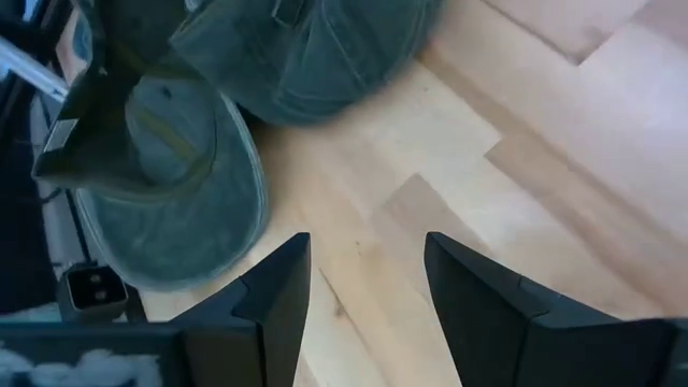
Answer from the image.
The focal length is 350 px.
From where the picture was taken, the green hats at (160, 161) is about 31.4cm away.
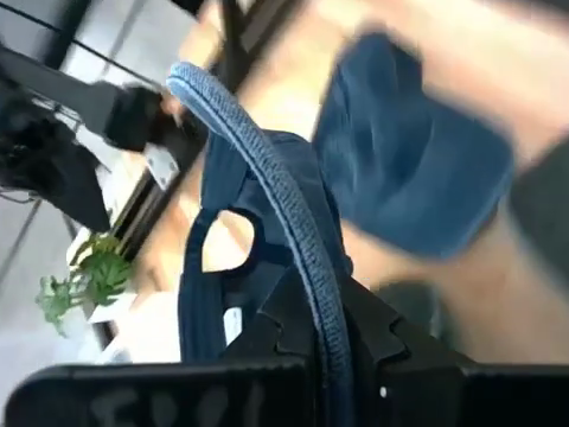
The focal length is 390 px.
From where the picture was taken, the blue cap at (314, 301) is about 7.6cm away.
